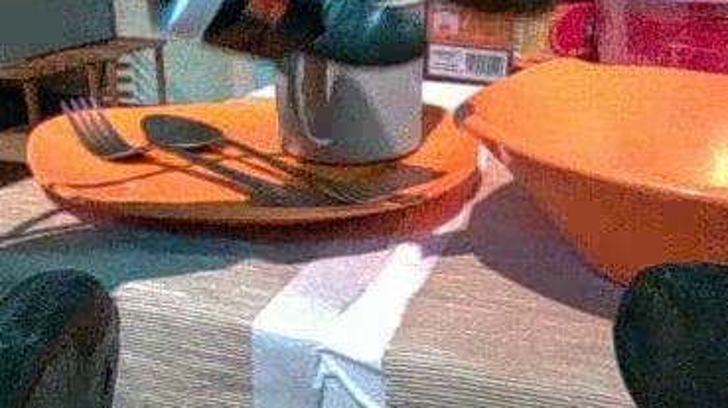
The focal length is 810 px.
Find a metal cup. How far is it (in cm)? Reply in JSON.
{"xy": [352, 93], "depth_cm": 39.3}
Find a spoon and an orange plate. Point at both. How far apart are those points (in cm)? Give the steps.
Spoon: at (176, 129), depth ~ 45.7 cm
Orange plate: at (255, 164), depth ~ 40.0 cm
Gap in the image plane ~ 5.4 cm
Depth gap = 45.7 - 40.0 = 5.7 cm
Total distance = sqrt(gap in the image plane**2 + depth gap**2) = sqrt(5.4**2 + 5.7**2) = 7.9 cm
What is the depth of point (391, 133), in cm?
40.8
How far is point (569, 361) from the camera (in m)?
0.23
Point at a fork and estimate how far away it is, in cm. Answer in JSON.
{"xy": [89, 125], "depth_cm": 44.0}
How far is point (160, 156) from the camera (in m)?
0.42
